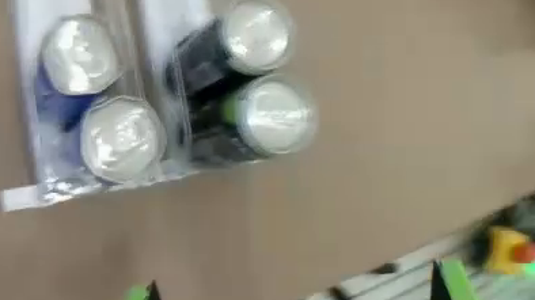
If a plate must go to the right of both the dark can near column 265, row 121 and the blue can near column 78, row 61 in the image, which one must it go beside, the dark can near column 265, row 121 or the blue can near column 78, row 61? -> the dark can
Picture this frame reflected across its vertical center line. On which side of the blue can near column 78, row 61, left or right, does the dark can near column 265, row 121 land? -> left
